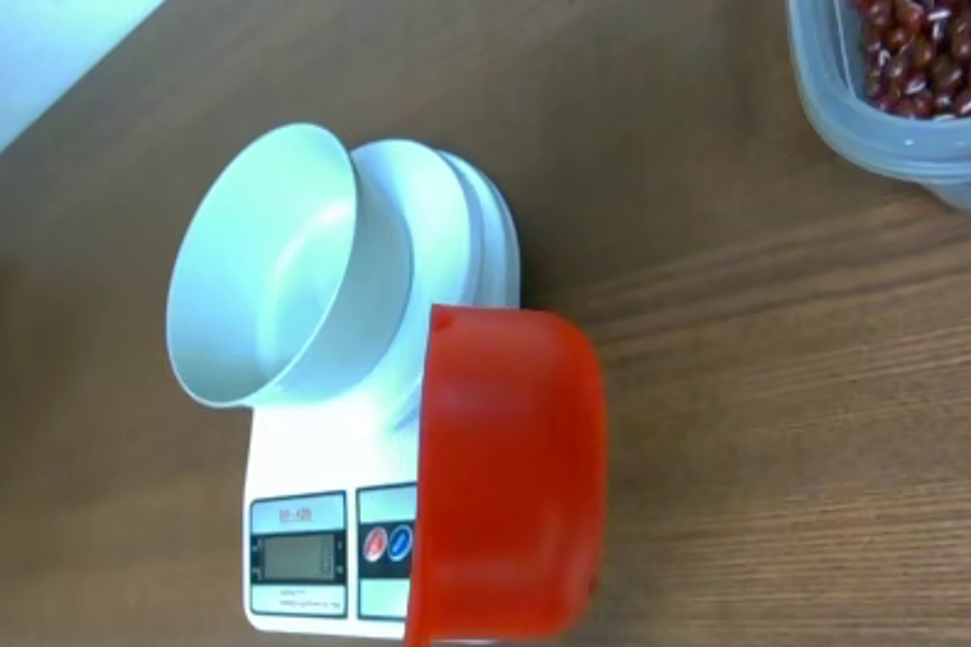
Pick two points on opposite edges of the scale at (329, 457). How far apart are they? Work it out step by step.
Actual span ≈ 22.2 cm
Opposite edges: (291, 632), (454, 156)
Apparent span = √((454 - 291)² + (632 - 156)²) = 503 px
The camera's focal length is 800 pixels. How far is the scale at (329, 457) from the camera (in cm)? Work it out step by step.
Depth = focal length × actual span / apparent span = 800 × 22.2 / 503 = 35.3 cm
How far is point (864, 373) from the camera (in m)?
0.243
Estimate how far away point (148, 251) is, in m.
0.578
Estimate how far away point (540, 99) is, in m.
0.359
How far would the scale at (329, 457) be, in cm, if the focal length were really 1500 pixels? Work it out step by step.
Depth = focal length × actual span / apparent span = 1500 × 22.2 / 503 = 66.2 cm
